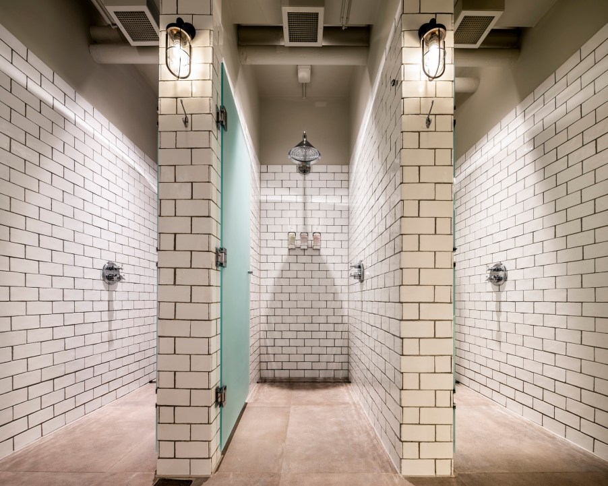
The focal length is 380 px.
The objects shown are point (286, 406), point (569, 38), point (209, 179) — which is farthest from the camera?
point (286, 406)

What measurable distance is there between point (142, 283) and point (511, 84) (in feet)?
13.5

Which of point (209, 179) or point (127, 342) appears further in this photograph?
point (127, 342)

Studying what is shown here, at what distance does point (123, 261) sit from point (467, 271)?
3606 millimetres

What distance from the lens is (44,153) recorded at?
2676 millimetres

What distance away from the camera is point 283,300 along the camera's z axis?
14.4ft

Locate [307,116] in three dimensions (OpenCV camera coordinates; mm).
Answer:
(37, -1543, 4621)

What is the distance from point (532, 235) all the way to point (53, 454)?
12.1 ft

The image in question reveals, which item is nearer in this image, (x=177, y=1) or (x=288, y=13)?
(x=177, y=1)

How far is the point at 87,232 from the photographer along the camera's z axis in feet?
10.4

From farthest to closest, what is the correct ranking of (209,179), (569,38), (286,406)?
(286,406), (569,38), (209,179)

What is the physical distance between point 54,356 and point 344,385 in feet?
8.86

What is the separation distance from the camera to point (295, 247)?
439 cm

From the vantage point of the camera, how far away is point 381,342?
2.57 metres

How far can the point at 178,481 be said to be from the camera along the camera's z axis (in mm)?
1973

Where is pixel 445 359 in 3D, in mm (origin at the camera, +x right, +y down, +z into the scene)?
(774, 636, 2059)

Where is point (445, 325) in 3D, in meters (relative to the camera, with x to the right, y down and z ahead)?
(0.78, 0.45, 2.07)

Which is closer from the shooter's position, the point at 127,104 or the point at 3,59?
the point at 3,59

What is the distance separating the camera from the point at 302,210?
4465mm

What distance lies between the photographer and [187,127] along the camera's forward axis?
84.2 inches

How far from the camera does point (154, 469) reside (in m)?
2.11

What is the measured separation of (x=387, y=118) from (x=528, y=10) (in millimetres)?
1520

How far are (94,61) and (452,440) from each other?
389cm
